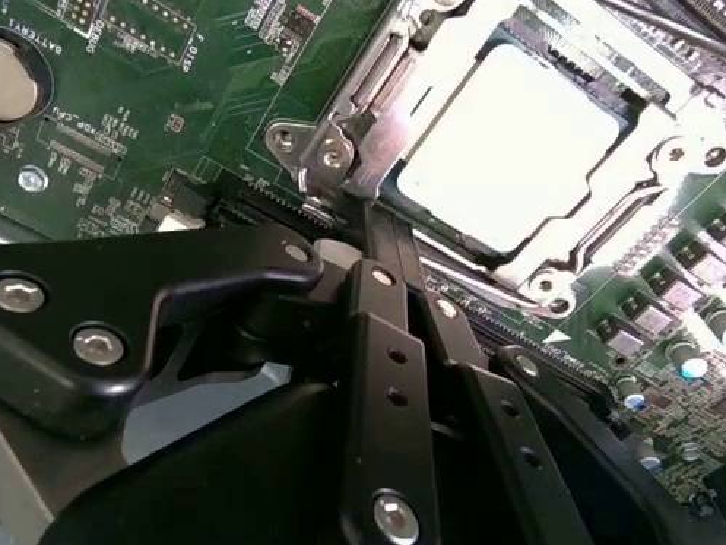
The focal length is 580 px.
what is distance of pixel (291, 249) to the camera
(in centimeters) Just the number.
11.0
Estimate the distance that separates pixel (291, 249) and pixel (218, 440). (in centimeters) Just the number.
4.7
Check whether the distance from the camera to pixel (165, 380) is below 4 cm. (Y/N)
N
Which sits further from the lens, pixel (440, 199) or pixel (218, 440)?
pixel (440, 199)
What's the 3D distance pixel (440, 199) to pixel (165, 380)? (in centimeters) Just the number.
8.1
I'd like to know the distance between pixel (63, 452) and pixel (25, 69). (in centimeters) Just the number.
10.5
